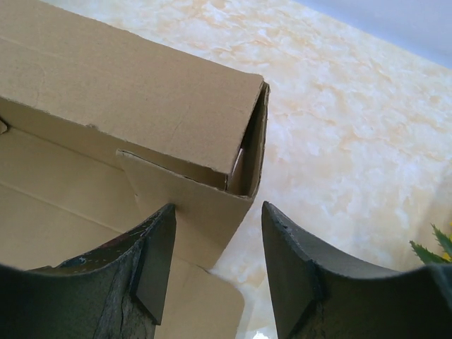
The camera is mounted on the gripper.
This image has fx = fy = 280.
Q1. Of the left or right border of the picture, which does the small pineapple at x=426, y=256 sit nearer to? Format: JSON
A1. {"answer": "right"}

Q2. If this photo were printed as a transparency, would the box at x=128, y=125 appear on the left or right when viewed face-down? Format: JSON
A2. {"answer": "right"}

